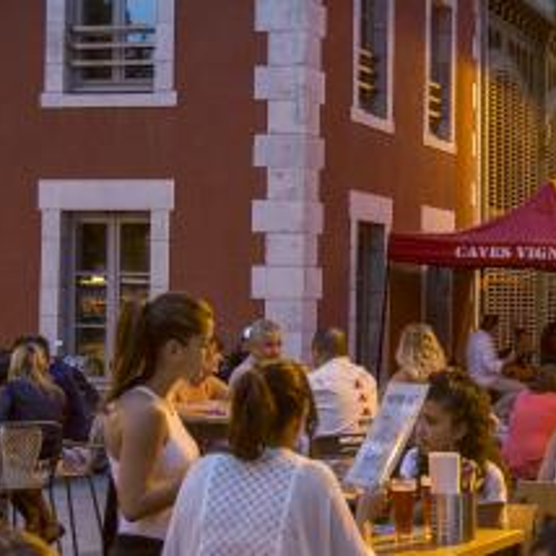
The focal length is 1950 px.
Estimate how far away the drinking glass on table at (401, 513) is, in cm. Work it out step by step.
Edge pixels: (405, 479), (399, 540)
Actual span: about 22.2 cm
Apparent span = sqrt((405 - 399)^2 + (540 - 479)^2) = 61 px
Distance = focal length * actual span / apparent span = 1950 * 22.2 / 61 = 709.7 cm
